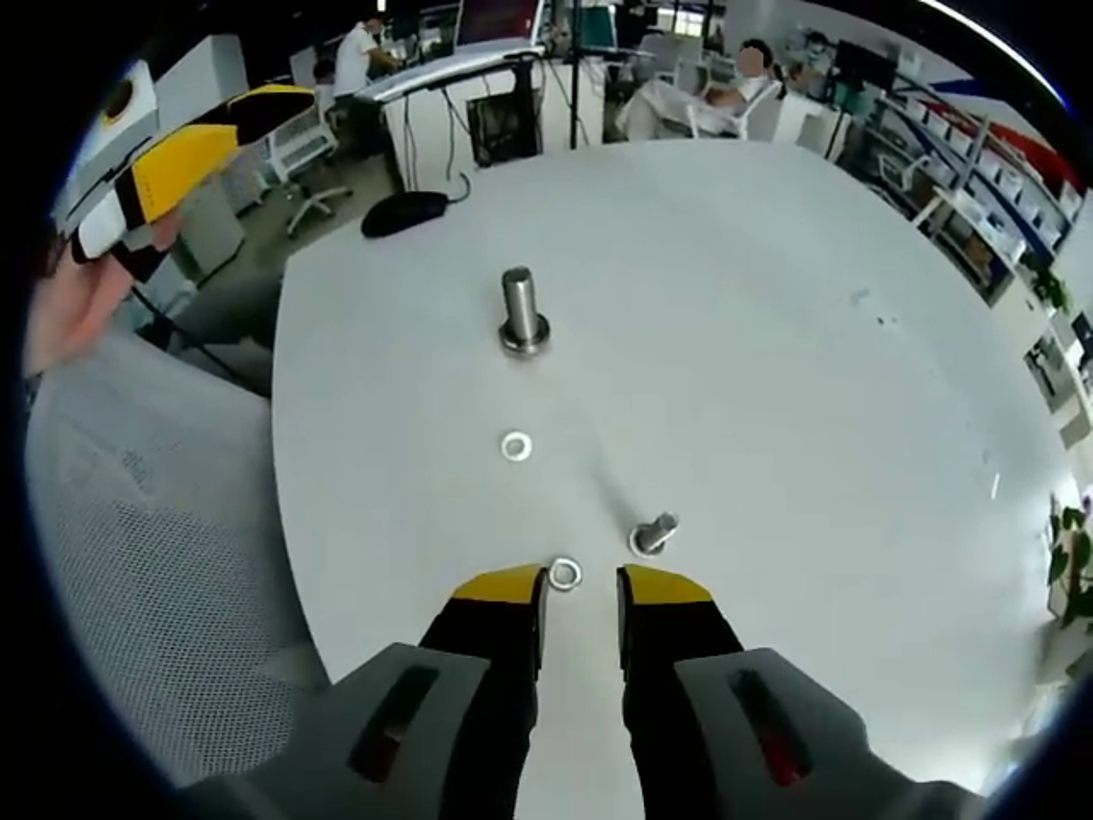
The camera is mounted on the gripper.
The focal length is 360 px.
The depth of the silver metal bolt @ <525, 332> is 24 centimetres.
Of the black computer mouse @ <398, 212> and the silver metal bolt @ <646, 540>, the silver metal bolt is taller.
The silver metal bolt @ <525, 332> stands 7 centimetres high.
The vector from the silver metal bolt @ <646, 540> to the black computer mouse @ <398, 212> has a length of 42 centimetres.
